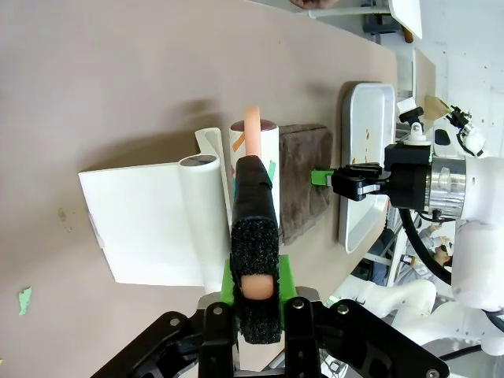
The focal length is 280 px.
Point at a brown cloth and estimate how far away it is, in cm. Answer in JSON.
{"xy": [305, 143], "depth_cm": 38.7}
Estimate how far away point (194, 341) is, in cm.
9.8
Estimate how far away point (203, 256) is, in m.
0.185
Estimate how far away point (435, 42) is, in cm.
257.6
